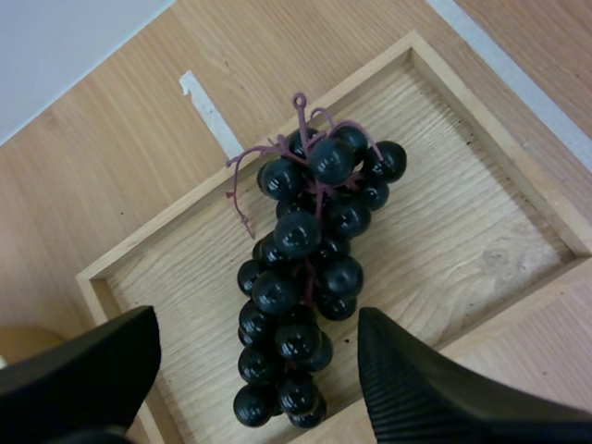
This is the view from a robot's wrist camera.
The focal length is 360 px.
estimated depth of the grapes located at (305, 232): 16 cm.
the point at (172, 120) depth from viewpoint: 26 cm.
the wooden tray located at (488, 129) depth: 19 cm.
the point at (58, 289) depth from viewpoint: 26 cm.
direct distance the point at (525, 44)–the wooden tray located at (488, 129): 7 cm.
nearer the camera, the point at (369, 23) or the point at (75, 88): The point at (369, 23).
